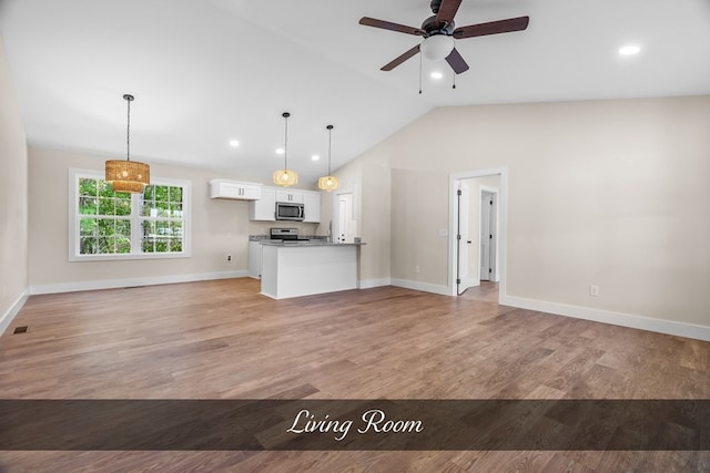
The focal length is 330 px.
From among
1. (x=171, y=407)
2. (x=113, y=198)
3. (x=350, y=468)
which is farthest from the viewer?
(x=113, y=198)

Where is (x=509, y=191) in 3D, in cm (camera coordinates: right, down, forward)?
(228, -67, 483)

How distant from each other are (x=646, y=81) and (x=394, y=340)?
3717 millimetres

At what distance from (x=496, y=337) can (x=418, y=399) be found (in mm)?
1651

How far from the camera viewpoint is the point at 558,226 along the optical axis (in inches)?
173

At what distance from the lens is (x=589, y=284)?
4.17 meters

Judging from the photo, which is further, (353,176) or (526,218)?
(353,176)

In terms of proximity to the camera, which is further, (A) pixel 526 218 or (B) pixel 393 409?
(A) pixel 526 218

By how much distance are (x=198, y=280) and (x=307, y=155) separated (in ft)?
11.5

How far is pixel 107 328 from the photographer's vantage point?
358cm

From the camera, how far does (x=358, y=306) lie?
15.6 ft

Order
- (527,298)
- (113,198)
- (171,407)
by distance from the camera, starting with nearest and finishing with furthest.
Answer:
(171,407) < (527,298) < (113,198)

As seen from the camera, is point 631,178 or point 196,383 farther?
point 631,178

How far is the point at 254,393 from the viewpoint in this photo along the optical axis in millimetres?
2203

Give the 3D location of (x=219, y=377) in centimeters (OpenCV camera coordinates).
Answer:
(-101, 105, 244)

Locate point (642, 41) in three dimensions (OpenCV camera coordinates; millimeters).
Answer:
(2407, -1633, 2738)

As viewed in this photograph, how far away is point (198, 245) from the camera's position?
6.95m

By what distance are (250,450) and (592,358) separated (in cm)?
291

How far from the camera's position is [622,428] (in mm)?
1871

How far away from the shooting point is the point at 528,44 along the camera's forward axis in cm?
312

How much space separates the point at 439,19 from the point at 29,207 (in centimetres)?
656

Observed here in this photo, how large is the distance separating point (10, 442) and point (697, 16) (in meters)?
5.04

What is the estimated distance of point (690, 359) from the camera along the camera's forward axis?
2887 mm
